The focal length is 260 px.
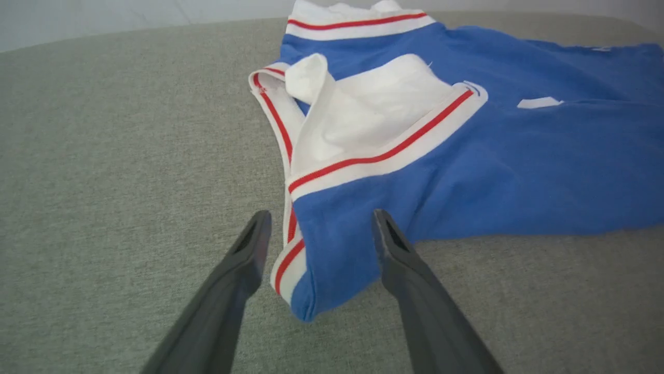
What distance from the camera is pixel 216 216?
6.11 inches

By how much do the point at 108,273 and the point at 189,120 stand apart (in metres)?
0.11

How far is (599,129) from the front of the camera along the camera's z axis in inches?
7.55

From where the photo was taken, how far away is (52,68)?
0.24 metres

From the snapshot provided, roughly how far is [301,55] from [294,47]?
1.6 cm

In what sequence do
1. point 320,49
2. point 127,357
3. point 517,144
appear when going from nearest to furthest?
1. point 127,357
2. point 517,144
3. point 320,49

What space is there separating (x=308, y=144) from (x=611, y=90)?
278 millimetres

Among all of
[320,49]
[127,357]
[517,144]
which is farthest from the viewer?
[320,49]

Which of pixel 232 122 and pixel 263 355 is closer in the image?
pixel 263 355

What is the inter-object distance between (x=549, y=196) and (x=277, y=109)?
0.19m

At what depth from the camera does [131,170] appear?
172 millimetres

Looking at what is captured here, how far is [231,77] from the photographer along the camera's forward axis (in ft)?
0.75

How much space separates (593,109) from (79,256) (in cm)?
38.1

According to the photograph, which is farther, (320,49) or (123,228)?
(320,49)

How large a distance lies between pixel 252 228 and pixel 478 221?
0.13 metres

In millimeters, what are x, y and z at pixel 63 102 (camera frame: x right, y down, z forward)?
(-233, -68, 213)

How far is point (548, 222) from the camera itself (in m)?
0.15

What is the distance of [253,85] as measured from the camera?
0.21 m

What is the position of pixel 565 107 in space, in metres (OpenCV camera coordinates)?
(0.189, -0.058, 0.197)

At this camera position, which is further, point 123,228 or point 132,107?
point 132,107

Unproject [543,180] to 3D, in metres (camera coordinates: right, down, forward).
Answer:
(0.138, 0.000, 0.160)

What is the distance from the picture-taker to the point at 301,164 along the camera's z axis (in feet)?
0.48

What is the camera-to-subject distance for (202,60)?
24.5cm
